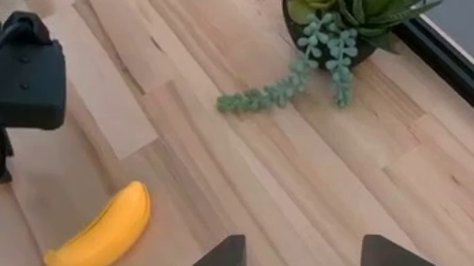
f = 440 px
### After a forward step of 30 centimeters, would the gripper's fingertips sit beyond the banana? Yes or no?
yes

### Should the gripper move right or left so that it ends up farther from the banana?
right

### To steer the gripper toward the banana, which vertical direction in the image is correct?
down

